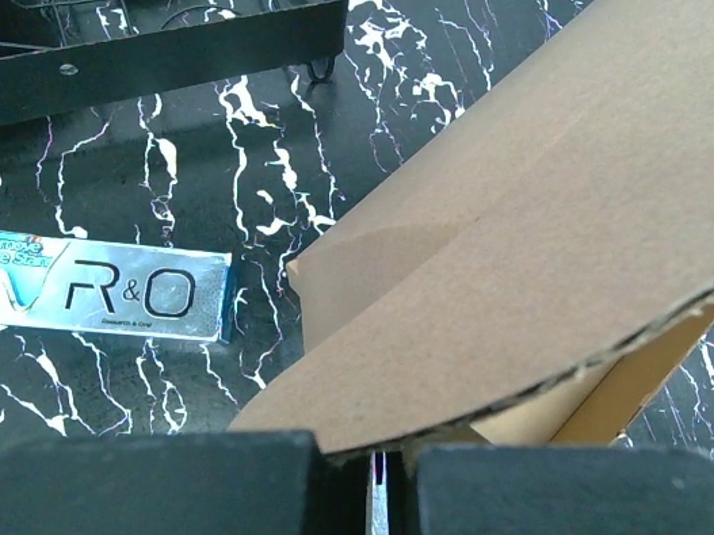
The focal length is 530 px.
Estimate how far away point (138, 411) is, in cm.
29.0
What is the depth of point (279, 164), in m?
0.335
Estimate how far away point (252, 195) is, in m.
0.328
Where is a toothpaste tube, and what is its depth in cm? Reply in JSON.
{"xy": [23, 281], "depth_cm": 25.9}
